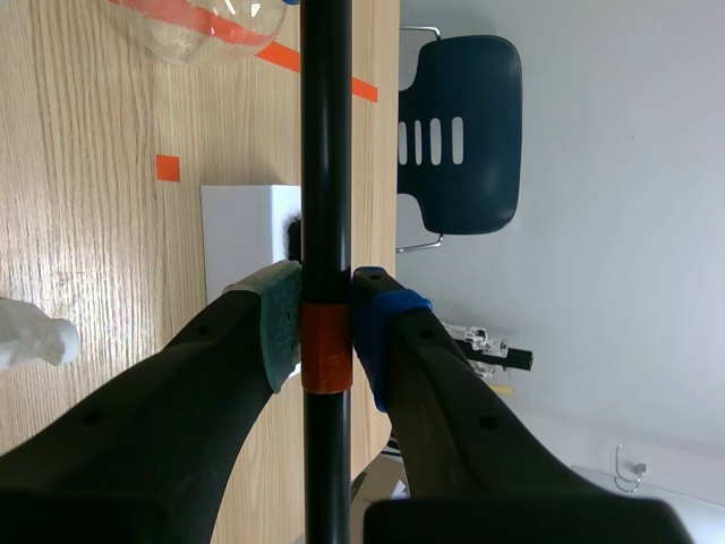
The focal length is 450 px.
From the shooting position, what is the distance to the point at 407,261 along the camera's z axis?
6.609 feet

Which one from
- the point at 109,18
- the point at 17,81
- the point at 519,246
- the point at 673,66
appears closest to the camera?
the point at 17,81

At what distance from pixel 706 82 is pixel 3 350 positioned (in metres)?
1.699

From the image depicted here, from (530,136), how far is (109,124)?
1493mm

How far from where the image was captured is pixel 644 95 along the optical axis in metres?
1.364

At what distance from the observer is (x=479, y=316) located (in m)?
2.030

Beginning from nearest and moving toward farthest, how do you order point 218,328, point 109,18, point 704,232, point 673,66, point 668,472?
point 218,328
point 109,18
point 673,66
point 704,232
point 668,472

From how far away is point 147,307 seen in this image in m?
0.329

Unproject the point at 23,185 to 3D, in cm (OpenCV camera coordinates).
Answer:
(-20.1, -4.9, 25.3)

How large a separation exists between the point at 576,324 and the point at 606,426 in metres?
0.607

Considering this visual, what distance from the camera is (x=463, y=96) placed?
1.010 meters

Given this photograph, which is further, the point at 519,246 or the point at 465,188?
the point at 519,246

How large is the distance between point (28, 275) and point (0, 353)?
0.049m

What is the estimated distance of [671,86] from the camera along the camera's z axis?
4.355 ft

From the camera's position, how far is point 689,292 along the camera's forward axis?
1609 mm

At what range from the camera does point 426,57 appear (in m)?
1.010

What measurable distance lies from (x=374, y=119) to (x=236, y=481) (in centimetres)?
45.8

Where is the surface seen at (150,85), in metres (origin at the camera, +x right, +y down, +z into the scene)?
(-0.157, -0.132, 0.314)

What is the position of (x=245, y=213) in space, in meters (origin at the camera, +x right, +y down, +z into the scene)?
(-0.094, -0.042, 0.337)

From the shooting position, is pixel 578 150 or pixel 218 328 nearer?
pixel 218 328

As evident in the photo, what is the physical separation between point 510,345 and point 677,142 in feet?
3.417

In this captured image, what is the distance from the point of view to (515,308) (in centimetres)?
193.4

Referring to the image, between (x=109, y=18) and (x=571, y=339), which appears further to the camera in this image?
(x=571, y=339)
